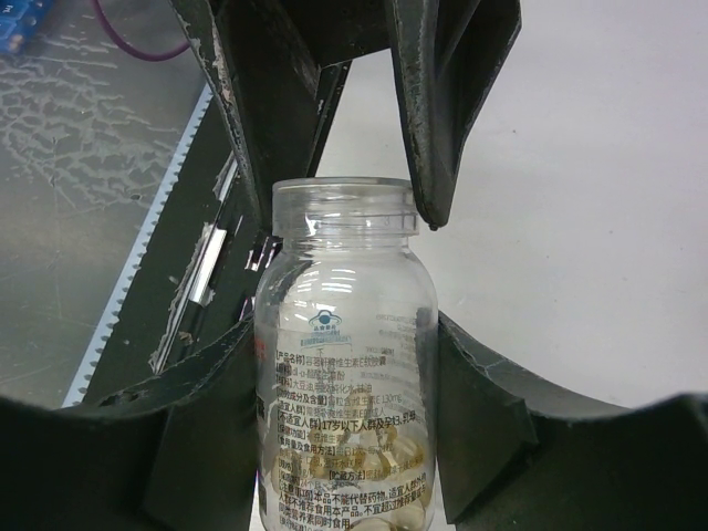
[INFO] viewer distance to the spot at (x=205, y=485): 7.8cm.
[INFO] lens-to-spot at (x=507, y=174) distance: 39.6cm.
[INFO] camera range to the spot at (x=570, y=281): 35.7cm.
[INFO] estimated depth of the spot at (x=508, y=321): 34.8cm.
[INFO] less depth (the spot at (x=478, y=25) vs the spot at (x=224, y=340)): The spot at (x=224, y=340).
[INFO] the spot at (x=648, y=251) camera distance: 36.3cm.
